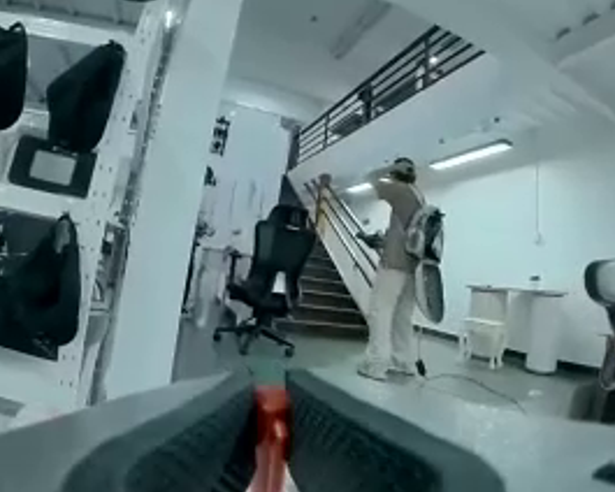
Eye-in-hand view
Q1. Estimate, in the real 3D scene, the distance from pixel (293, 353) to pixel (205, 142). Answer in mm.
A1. 1909 mm

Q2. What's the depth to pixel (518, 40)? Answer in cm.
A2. 209.2 cm

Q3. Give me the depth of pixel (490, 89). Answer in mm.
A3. 2921 mm

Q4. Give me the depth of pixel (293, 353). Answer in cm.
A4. 269.1 cm

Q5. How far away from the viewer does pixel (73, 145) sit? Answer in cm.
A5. 63.8 cm

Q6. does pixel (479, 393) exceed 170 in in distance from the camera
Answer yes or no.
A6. No

